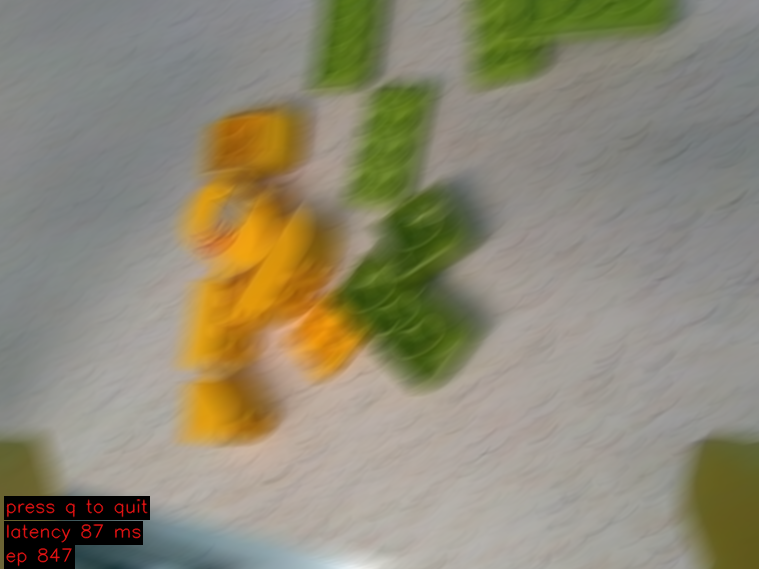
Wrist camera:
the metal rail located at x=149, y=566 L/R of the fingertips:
left
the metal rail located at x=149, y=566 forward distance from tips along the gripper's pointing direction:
7.3 inches
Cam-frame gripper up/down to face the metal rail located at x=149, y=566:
down
